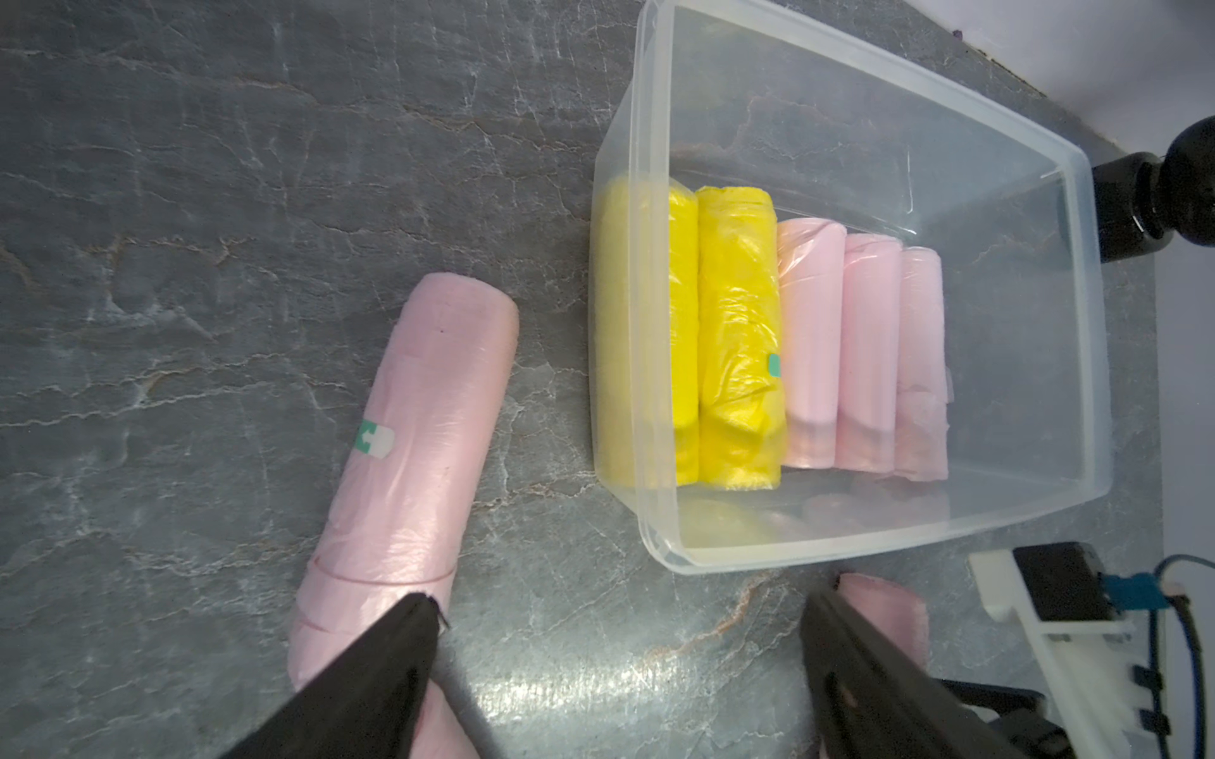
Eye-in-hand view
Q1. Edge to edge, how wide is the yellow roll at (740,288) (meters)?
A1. About 0.040 m.

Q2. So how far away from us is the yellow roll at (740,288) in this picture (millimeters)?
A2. About 206 mm.

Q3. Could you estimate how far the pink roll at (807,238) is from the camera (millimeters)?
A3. About 230 mm.

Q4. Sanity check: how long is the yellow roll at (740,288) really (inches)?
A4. About 5.5 in.

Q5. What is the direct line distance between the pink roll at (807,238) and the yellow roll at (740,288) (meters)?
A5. About 0.058 m.

